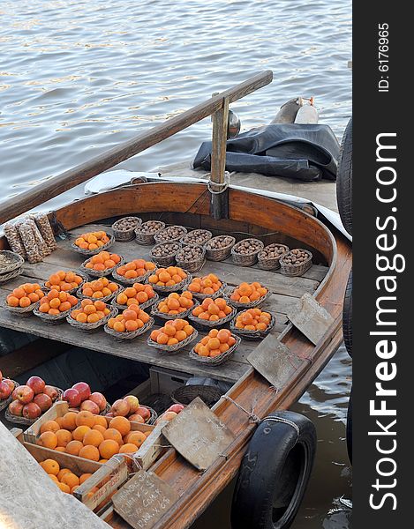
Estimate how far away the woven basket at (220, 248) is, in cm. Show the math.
Edge pixels: (206, 244), (234, 244)
Actual size ≈ 19.3 cm
Size in the image = 234 - 206 = 28 px
Focal length ≈ 790 px
Distance from the camera = focal length · actual size / size in the image = 790 · 19.3 / 28 = 544.5 cm
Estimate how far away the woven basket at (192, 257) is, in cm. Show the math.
Edge pixels: (175, 259), (205, 259)
Actual size ≈ 20.3 cm
Size in the image = 205 - 175 = 30 px
Distance from the camera = focal length · actual size / size in the image = 790 · 20.3 / 30 = 534.6 cm
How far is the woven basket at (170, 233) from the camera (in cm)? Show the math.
Edge pixels: (154, 236), (187, 231)
Actual size ≈ 23.8 cm
Size in the image = √((187 - 154)² + (236 - 231)²) = 33 px
Distance from the camera = focal length · actual size / size in the image = 790 · 23.8 / 33 = 569.8 cm
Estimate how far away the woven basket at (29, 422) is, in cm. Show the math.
Edge pixels: (4, 418), (63, 391)
Actual size ≈ 31.5 cm
Size in the image = √((63 - 4)² + (418 - 391)²) = 65 px
Distance from the camera = focal length · actual size / size in the image = 790 · 31.5 / 65 = 382.8 cm
